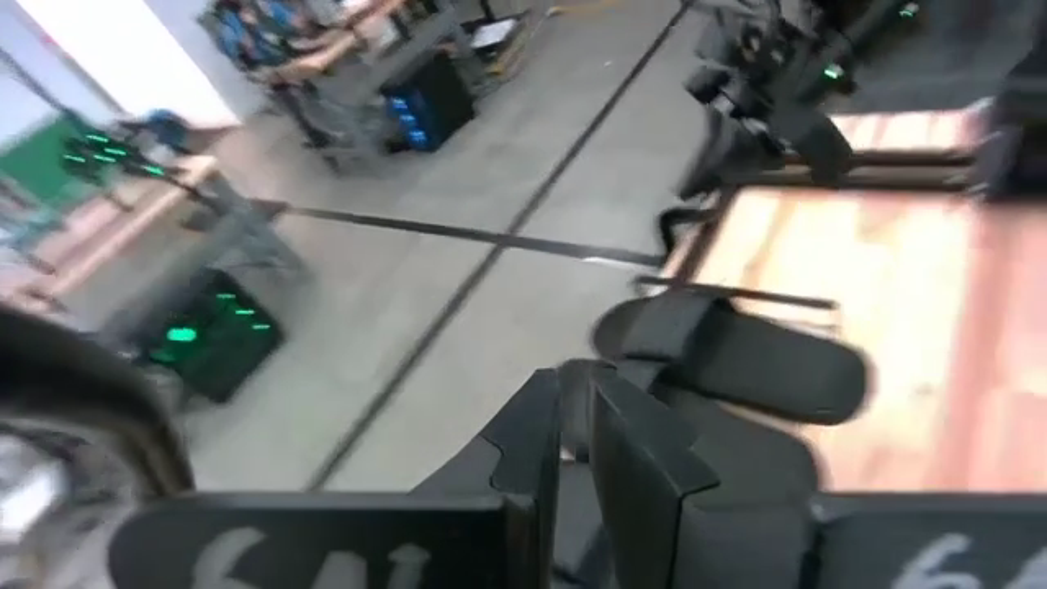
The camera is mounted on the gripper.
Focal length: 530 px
### Please tell me the depth of the black slide at <707, 349> as seen from the camera. I need it in millimetres. A rough figure will do. Digits only.
501

### Give the true size of the black slide at <707, 349> along its longest axis. I need it in millimetres. A rough figure will do. Digits only.
248

